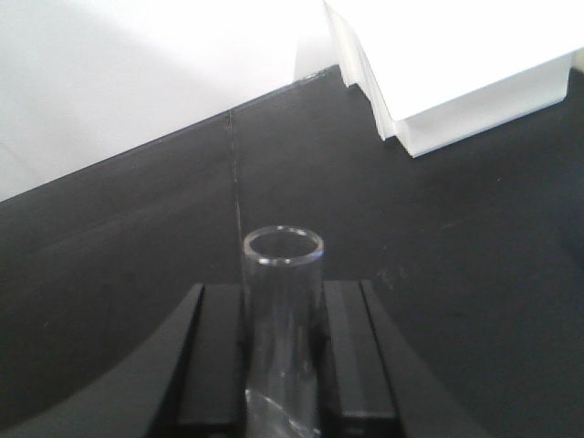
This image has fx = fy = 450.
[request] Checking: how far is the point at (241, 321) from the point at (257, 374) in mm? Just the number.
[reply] 12
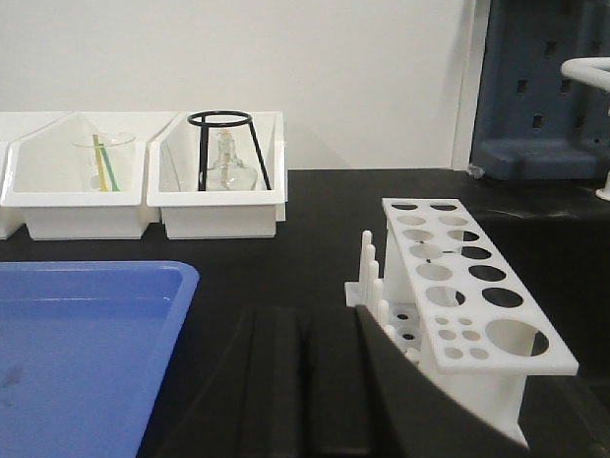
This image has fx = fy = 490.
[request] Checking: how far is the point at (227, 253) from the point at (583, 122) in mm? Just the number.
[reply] 615
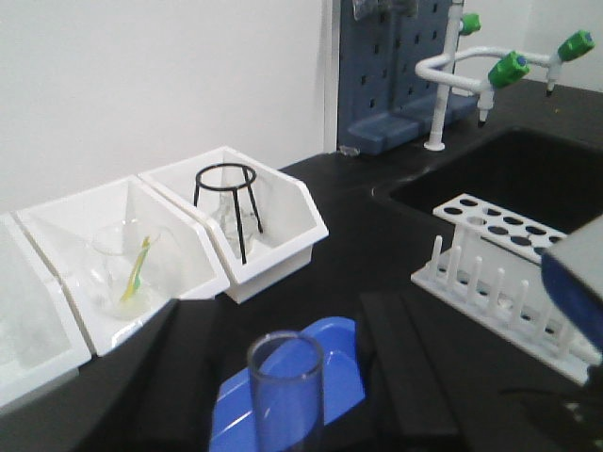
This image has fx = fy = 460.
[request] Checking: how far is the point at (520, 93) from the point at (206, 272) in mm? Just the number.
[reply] 1150
